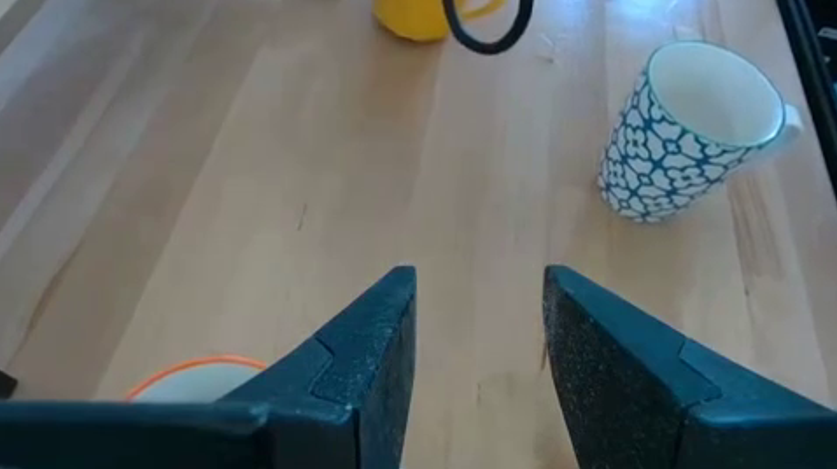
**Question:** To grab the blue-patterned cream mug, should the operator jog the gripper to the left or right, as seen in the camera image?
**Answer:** right

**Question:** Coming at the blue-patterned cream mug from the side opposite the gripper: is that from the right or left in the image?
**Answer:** right

